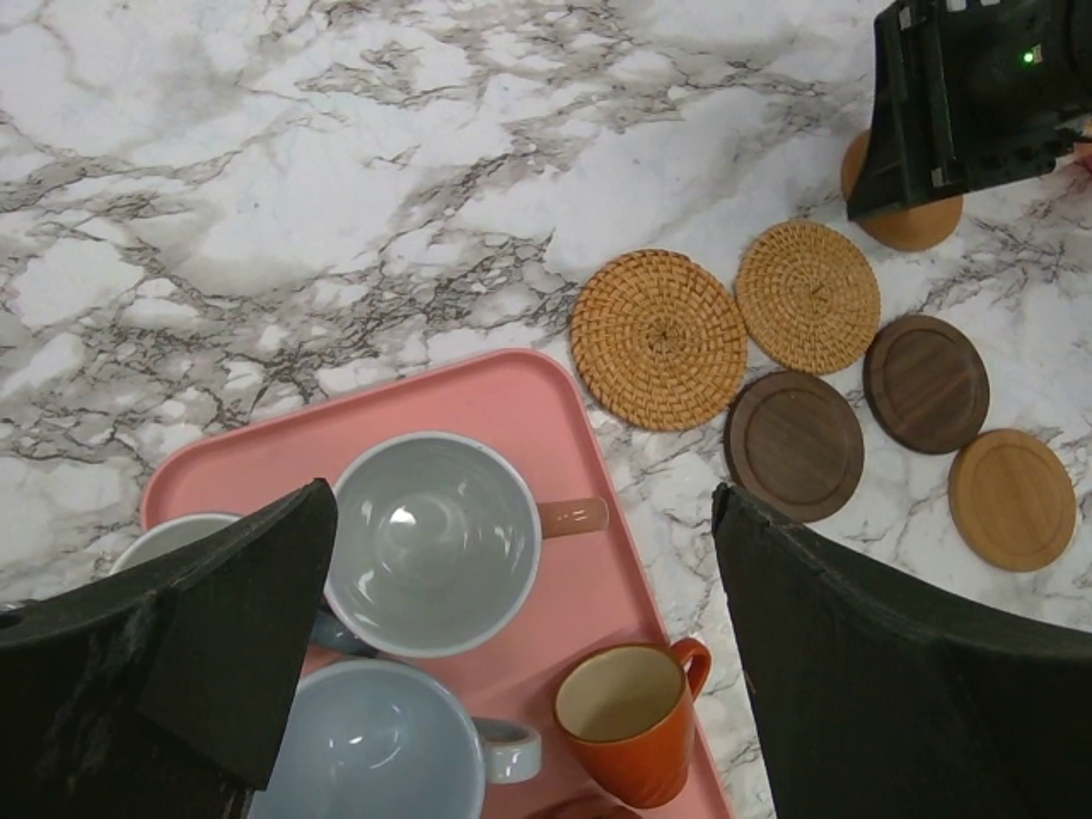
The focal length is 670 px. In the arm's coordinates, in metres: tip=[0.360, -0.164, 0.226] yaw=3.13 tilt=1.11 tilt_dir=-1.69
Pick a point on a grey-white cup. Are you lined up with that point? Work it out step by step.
Grey-white cup: at (441, 524)
Going straight down, the gripper lands at: (458, 536)
Error right in the image ≈ -0.008 m
Error up in the image ≈ 0.005 m
Image right, in the arm's axes = (cos(yaw), sin(yaw)) = (cos(3.13), sin(3.13)) = (-1.000, 0.012)
Image up, in the arm's axes = (-sin(yaw), cos(yaw)) = (-0.012, -1.000)
Move = error right * image right + error up * image up = -0.008 * (-1.000, 0.012) + 0.005 * (-0.012, -1.000) = (0.008, -0.005) m
Target = tip + move = (0.360, -0.164) + (0.008, -0.005) = (0.368, -0.169) m
Distance to move = sqrt(0.008^2 + (-0.005)^2) = 0.009 m
Lined up (within 0.02 m)? 0.009 < 0.02, so yes
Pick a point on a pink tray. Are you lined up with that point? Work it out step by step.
Pink tray: at (509, 400)
Going straight down, the gripper lands at: (458, 536)
Error right in the image ≈ 0.029 m
Error up in the image ≈ 0.074 m
Image right, in the arm's axes = (cos(yaw), sin(yaw)) = (cos(3.13), sin(3.13)) = (-1.000, 0.012)
Image up, in the arm's axes = (-sin(yaw), cos(yaw)) = (-0.012, -1.000)
Move = error right * image right + error up * image up = 0.029 * (-1.000, 0.012) + 0.074 * (-0.012, -1.000) = (-0.030, -0.074) m
Target = tip + move = (0.360, -0.164) + (-0.030, -0.074) = (0.330, -0.238) m
Distance to move = sqrt((-0.030)^2 + (-0.074)^2) = 0.080 m
Lined up (within 0.02 m)? 0.080 >= 0.02, so no
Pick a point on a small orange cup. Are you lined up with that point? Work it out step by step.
Small orange cup: at (623, 707)
Going straight down, the gripper lands at: (458, 536)
Error right in the image ≈ 0.082 m
Error up in the image ≈ -0.079 m
Image right, in the arm's axes = (cos(yaw), sin(yaw)) = (cos(3.13), sin(3.13)) = (-1.000, 0.012)
Image up, in the arm's axes = (-sin(yaw), cos(yaw)) = (-0.012, -1.000)
Move = error right * image right + error up * image up = 0.082 * (-1.000, 0.012) + (-0.079) * (-0.012, -1.000) = (-0.081, 0.080) m
Target = tip + move = (0.360, -0.164) + (-0.081, 0.080) = (0.279, -0.084) m
Distance to move = sqrt((-0.081)^2 + 0.080^2) = 0.114 m
Lined up (within 0.02 m)? 0.114 >= 0.02, so no
